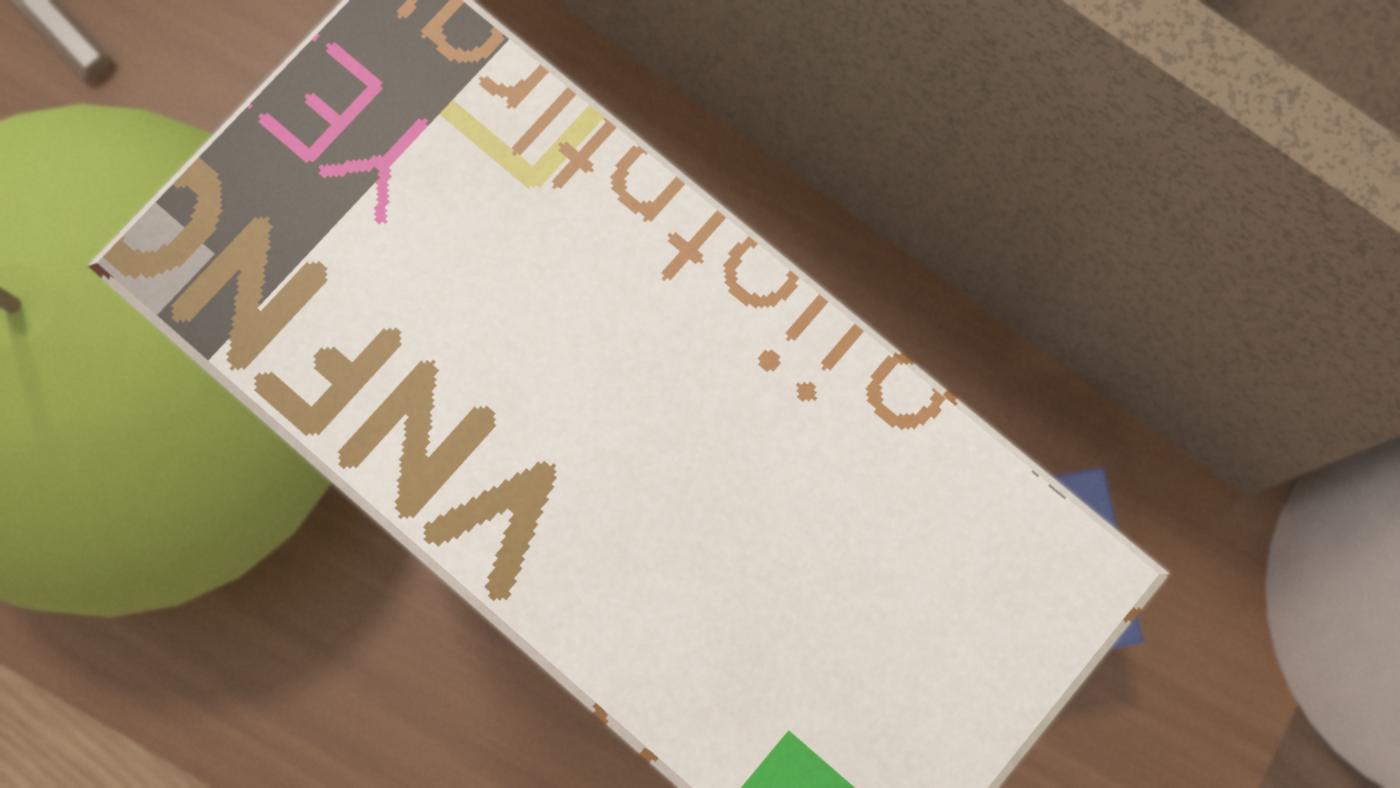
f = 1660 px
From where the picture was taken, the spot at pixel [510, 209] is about 5.7 inches away.
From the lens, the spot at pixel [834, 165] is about 11.9 inches away.
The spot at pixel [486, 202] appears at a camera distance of 5.7 inches.
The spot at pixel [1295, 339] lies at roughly 9.3 inches from the camera.
